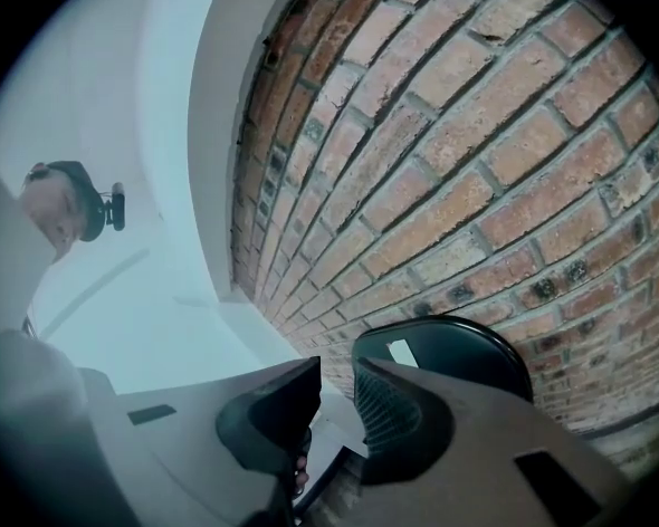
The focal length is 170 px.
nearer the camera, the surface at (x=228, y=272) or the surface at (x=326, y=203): the surface at (x=326, y=203)
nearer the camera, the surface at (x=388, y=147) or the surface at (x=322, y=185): the surface at (x=388, y=147)
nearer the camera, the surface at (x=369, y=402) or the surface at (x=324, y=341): the surface at (x=369, y=402)
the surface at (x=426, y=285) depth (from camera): 0.244m
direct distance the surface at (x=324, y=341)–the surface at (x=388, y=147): 0.592m
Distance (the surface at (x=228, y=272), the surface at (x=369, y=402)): 0.832m
